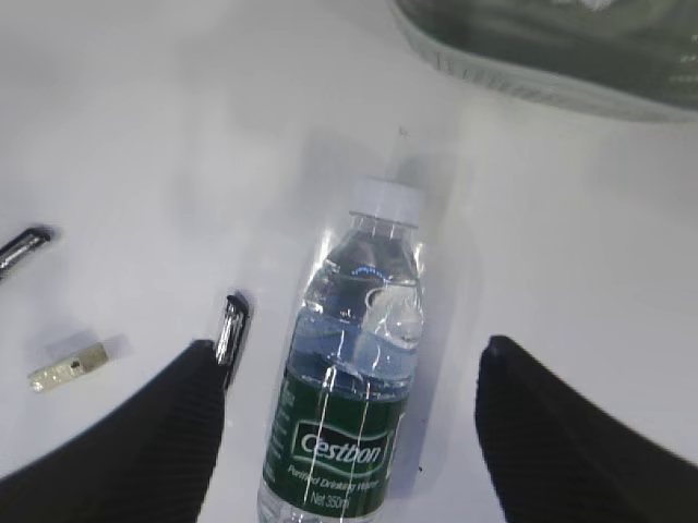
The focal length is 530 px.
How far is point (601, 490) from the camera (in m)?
0.065
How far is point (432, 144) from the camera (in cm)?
26.7
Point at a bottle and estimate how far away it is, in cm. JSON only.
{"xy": [360, 320], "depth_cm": 22.6}
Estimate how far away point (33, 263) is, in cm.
30.1
